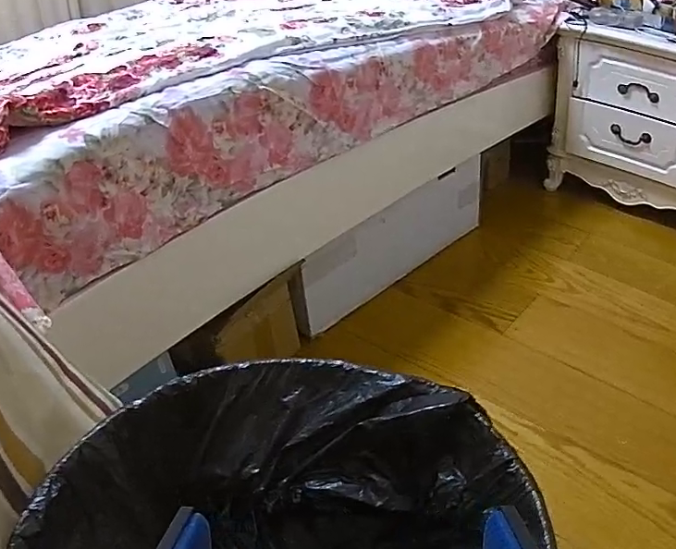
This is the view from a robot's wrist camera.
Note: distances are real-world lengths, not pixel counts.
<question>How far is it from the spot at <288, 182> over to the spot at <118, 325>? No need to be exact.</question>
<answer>My estimate is 14 in.</answer>
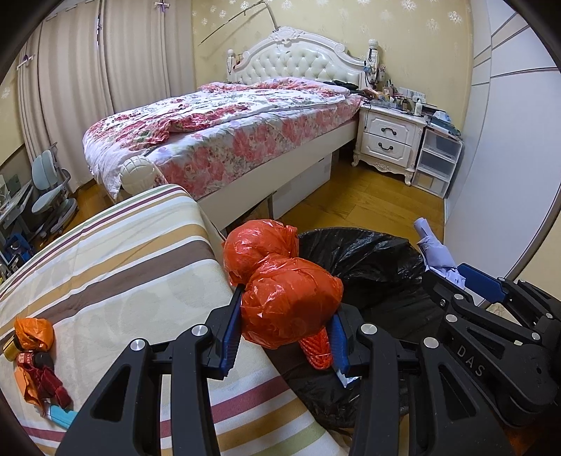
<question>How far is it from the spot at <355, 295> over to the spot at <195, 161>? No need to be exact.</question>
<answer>My estimate is 21 in.</answer>
